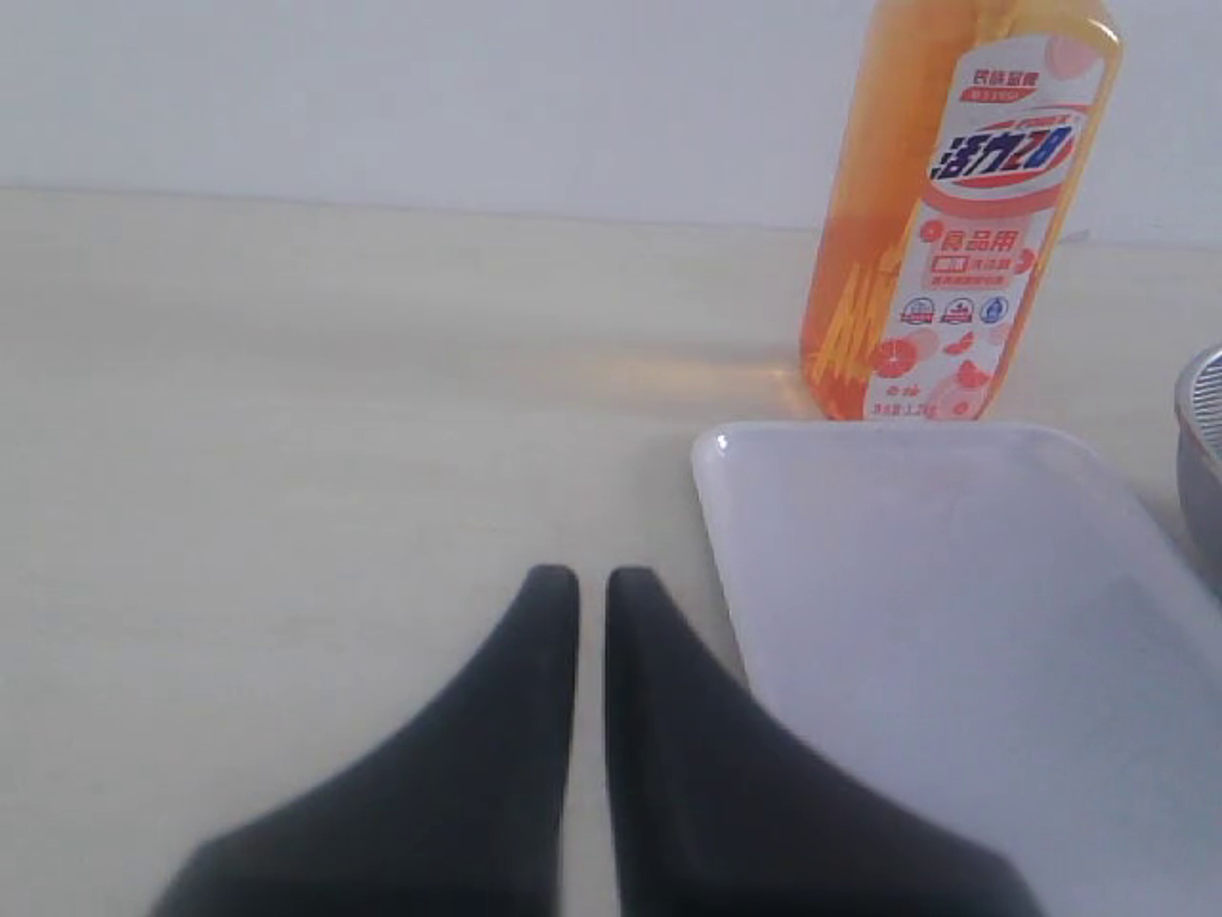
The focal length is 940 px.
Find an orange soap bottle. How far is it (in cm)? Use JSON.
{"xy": [957, 209], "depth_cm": 40.6}
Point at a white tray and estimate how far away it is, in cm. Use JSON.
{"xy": [953, 631], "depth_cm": 36.3}
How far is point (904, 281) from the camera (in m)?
0.424
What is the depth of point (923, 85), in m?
0.386
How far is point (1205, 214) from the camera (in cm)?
68.3
